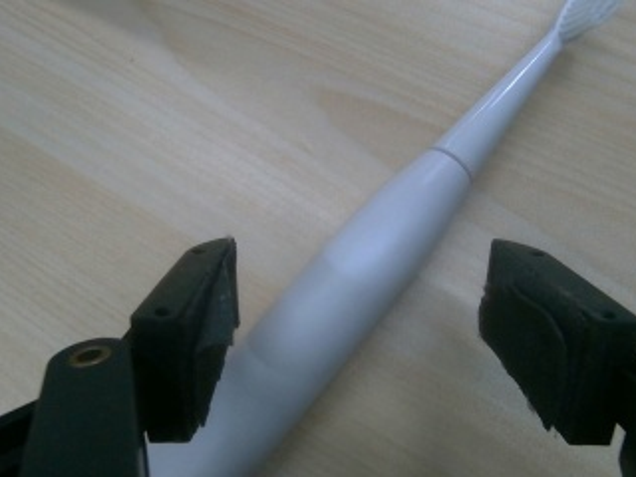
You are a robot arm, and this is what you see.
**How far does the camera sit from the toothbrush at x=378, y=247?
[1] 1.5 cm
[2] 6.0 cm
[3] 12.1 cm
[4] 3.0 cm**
3

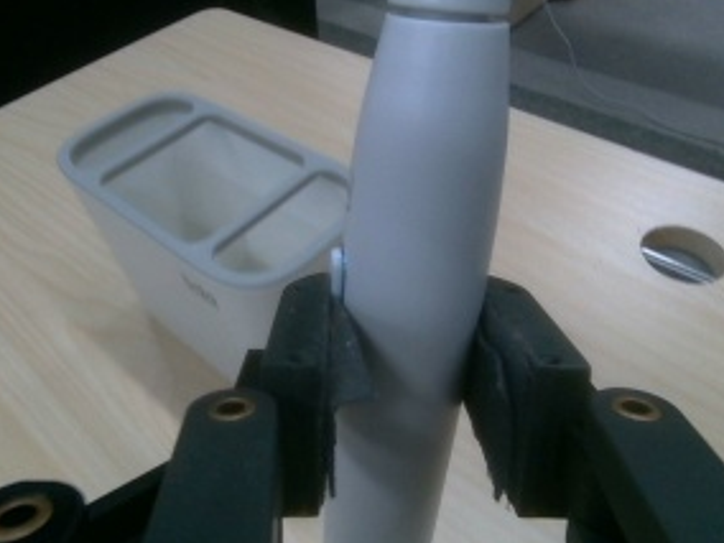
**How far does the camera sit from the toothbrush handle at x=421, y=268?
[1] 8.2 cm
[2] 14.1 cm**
1

